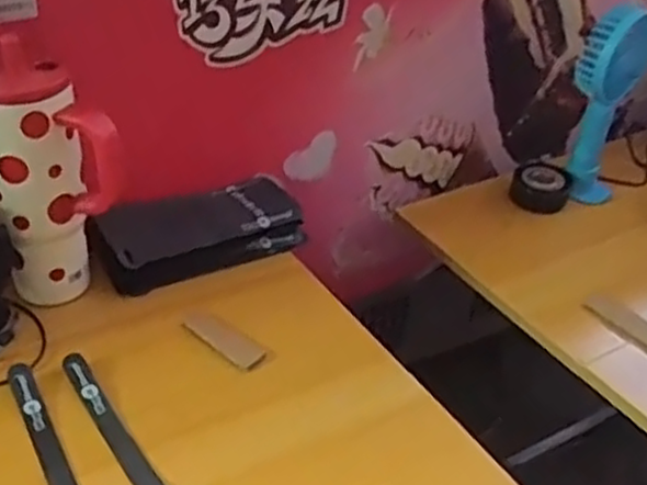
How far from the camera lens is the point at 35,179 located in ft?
2.08

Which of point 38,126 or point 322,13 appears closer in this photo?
point 38,126

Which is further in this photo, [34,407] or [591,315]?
[591,315]

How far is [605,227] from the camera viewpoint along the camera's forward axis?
1071mm

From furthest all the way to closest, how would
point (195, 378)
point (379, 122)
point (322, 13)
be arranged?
point (379, 122) > point (322, 13) > point (195, 378)

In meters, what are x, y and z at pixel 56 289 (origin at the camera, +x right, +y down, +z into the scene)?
(-0.248, 0.043, 0.706)

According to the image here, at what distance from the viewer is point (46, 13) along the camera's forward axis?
2.131 ft

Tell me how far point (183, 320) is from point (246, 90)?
0.809 ft

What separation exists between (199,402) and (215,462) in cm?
6.5

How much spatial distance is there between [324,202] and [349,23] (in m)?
0.21

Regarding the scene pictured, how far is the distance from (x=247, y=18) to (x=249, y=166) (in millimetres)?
166

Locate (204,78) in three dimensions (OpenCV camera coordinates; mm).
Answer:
(-117, -158, 763)

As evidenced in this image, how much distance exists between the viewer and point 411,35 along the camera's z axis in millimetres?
859

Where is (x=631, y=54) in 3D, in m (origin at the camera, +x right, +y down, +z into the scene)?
(0.323, -0.197, 0.874)

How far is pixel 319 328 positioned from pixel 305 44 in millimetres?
292

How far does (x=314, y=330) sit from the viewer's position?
0.70 metres

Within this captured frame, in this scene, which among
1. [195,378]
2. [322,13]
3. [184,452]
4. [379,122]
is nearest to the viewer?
[184,452]

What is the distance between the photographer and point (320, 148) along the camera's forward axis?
886mm

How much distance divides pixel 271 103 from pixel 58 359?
1.132 ft

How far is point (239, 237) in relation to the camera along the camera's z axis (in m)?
0.79

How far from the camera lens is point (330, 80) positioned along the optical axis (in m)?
0.84

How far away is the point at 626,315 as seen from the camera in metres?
0.82

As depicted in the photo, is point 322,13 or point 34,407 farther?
point 322,13
